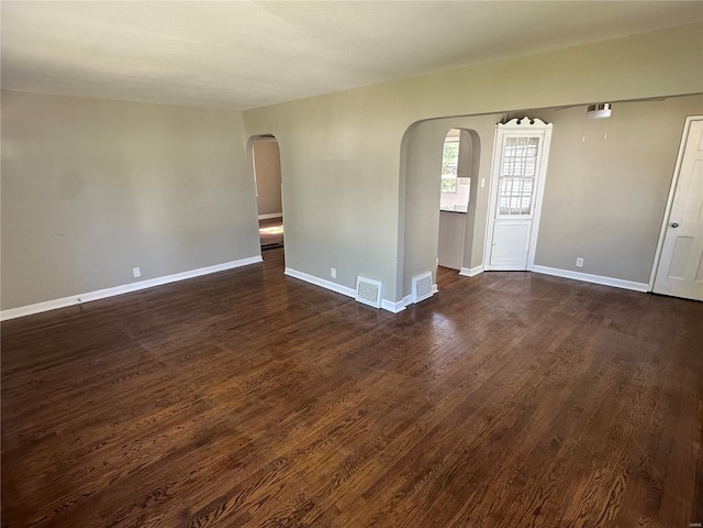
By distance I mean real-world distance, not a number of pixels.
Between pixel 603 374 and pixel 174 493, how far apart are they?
322 cm

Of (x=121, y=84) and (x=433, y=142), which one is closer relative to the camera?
(x=121, y=84)

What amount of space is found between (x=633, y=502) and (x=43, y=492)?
10.3 ft

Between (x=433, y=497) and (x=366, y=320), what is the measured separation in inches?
85.7

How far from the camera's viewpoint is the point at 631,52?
7.22 feet

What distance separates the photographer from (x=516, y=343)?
3406 mm

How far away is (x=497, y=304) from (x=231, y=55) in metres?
3.81

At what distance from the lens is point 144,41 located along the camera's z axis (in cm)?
227

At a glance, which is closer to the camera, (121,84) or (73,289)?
(121,84)

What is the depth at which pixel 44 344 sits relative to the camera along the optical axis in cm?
346

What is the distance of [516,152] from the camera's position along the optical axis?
525 cm

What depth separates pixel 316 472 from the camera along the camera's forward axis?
6.64 feet

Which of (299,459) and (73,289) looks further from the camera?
(73,289)

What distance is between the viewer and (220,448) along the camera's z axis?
2.20 meters

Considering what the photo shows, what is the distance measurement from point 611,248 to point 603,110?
1846 mm

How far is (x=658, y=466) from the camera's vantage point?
2033 mm

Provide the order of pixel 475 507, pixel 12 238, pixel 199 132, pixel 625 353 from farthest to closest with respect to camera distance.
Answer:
pixel 199 132 > pixel 12 238 > pixel 625 353 > pixel 475 507

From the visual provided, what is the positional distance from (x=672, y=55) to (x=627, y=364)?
2.36 meters

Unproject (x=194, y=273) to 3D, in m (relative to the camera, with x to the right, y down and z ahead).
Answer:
(-2.43, 0.14, 5.45)

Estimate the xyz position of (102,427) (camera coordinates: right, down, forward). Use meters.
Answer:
(-1.69, 1.11, 2.38)

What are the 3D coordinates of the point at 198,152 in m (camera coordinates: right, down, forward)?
(-2.24, -1.63, 5.13)

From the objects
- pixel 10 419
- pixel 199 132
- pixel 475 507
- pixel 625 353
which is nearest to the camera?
pixel 475 507

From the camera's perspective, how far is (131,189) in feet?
15.2
